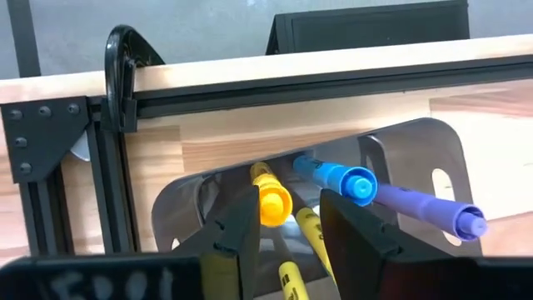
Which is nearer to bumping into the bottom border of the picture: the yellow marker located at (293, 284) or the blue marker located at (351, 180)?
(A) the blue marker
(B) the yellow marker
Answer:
(B)
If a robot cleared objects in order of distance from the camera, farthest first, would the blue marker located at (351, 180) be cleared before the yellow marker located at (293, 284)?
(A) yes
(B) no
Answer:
(B)
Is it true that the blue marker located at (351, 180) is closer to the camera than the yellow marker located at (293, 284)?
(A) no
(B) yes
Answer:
(B)
